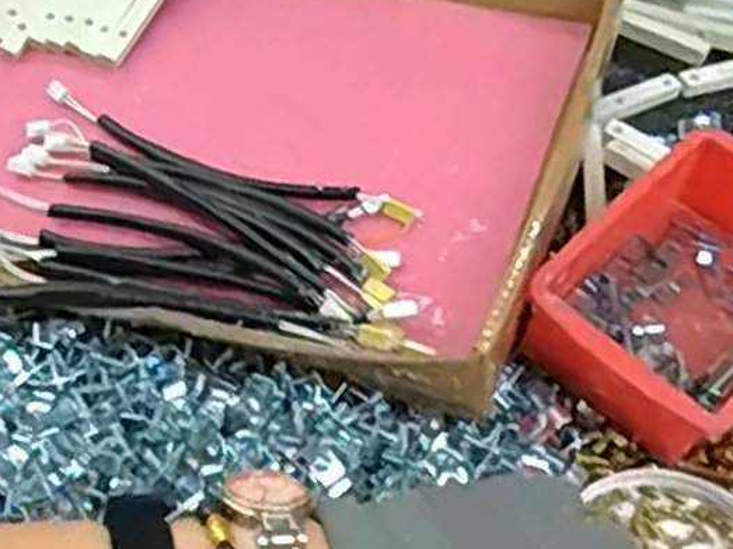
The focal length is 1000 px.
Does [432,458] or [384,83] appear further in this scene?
[384,83]

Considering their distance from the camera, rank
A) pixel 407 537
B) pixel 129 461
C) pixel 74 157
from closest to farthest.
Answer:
pixel 407 537
pixel 129 461
pixel 74 157

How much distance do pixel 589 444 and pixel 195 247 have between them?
0.685ft

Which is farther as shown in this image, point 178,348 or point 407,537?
point 178,348

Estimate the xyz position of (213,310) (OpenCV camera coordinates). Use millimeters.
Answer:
(-69, 16, 442)

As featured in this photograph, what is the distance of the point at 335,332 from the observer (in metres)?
0.443

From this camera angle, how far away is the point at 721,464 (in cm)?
46.6

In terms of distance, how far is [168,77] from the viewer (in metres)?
0.588

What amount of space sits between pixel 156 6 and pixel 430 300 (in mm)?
286

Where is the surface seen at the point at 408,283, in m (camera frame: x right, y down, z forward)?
(0.019, 0.004, 0.481)

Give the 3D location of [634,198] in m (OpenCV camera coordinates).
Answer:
(0.122, -0.035, 0.476)

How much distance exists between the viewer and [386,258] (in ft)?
1.590

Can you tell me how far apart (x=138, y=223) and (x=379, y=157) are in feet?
0.440

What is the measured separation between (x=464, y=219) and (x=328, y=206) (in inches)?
2.71

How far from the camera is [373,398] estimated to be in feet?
1.450

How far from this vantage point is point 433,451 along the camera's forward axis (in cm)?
44.0

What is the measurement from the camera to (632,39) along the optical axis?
24.77 inches

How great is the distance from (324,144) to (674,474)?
23.9cm

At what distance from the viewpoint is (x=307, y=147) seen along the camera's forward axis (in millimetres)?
545

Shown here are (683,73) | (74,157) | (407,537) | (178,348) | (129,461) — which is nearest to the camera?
(407,537)

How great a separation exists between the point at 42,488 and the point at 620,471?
0.254 metres

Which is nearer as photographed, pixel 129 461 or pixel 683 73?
pixel 129 461

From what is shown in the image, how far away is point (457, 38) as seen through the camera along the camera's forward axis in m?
0.597
